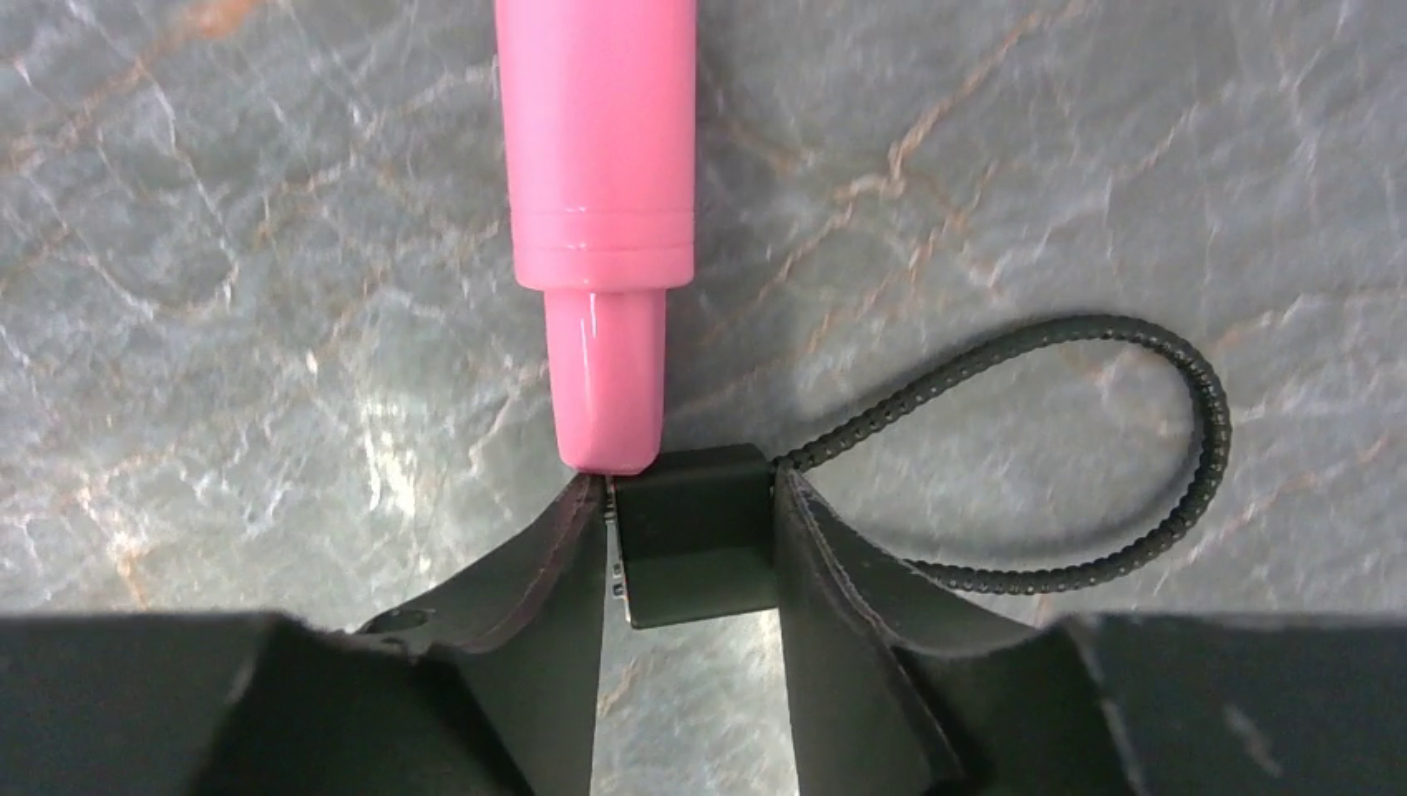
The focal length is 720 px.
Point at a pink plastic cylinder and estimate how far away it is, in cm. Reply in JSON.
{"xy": [593, 53], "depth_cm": 11.1}
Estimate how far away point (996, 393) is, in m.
0.159
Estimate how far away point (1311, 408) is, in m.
0.166
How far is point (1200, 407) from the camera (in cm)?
16.3
